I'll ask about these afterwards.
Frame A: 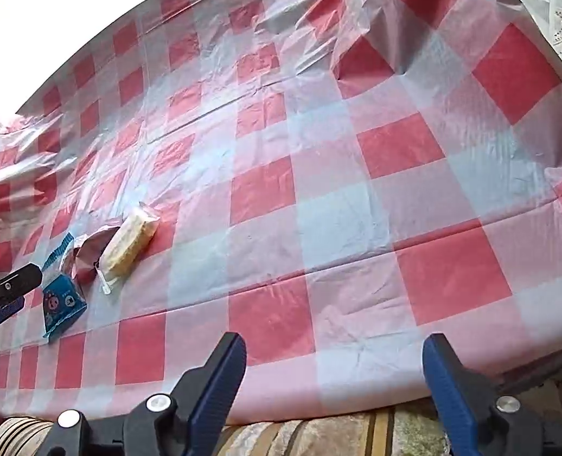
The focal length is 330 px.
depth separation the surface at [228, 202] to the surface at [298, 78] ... 0.068 metres
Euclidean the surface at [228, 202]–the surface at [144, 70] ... 0.375 metres
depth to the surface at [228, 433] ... 0.150 metres
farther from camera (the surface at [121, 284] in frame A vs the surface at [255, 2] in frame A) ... the surface at [255, 2] in frame A
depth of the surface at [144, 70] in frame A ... 0.484 metres
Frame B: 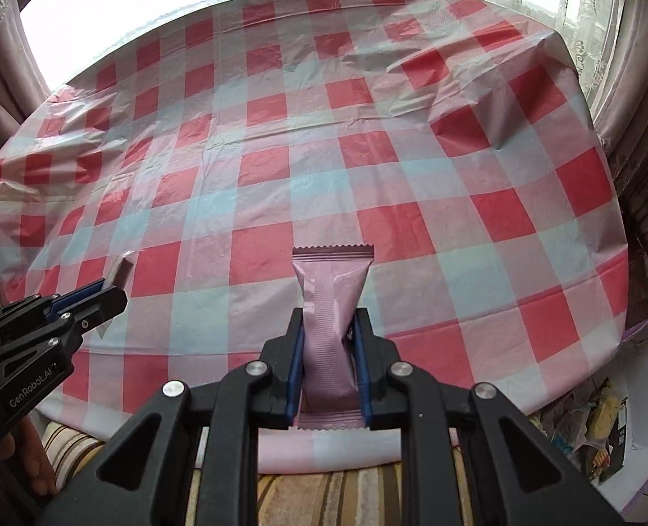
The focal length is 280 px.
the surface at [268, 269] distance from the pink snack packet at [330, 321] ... 0.123 metres
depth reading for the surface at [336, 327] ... 0.106 metres
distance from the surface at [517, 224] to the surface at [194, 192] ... 0.331 metres
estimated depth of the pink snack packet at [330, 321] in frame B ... 0.107 metres
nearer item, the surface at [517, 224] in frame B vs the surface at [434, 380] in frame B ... the surface at [434, 380] in frame B
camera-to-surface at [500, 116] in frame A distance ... 0.190 metres
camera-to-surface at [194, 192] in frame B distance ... 0.274 metres
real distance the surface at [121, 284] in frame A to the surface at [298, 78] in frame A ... 0.275 metres
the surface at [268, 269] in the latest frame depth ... 0.219 metres
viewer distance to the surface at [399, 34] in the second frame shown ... 0.297 metres
